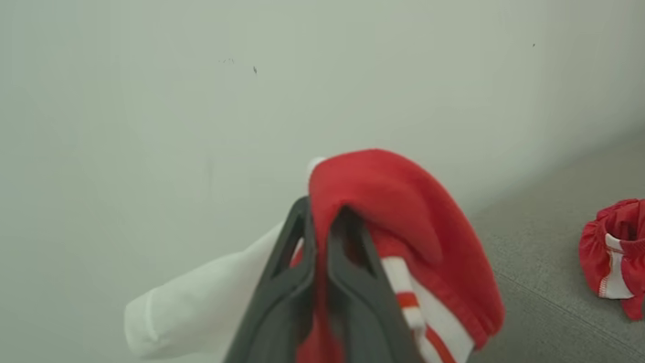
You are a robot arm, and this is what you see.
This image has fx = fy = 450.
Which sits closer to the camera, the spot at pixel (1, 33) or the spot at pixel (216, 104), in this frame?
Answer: the spot at pixel (1, 33)
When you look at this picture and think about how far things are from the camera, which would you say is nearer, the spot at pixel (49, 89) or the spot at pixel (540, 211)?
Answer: the spot at pixel (49, 89)
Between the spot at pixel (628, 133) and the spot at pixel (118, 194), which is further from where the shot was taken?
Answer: the spot at pixel (628, 133)
